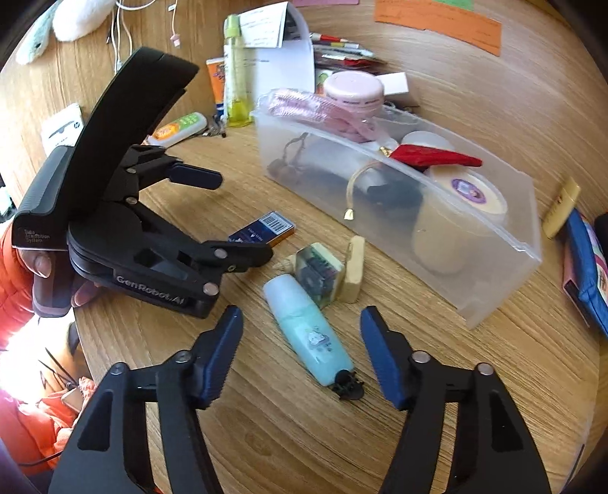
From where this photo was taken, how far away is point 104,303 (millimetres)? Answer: 137 mm
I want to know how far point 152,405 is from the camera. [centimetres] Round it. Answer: 10 cm
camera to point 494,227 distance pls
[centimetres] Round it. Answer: 9 cm
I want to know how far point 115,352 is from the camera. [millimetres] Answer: 114 mm
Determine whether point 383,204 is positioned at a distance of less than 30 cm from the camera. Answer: yes
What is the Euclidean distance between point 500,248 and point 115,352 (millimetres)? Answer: 246 mm
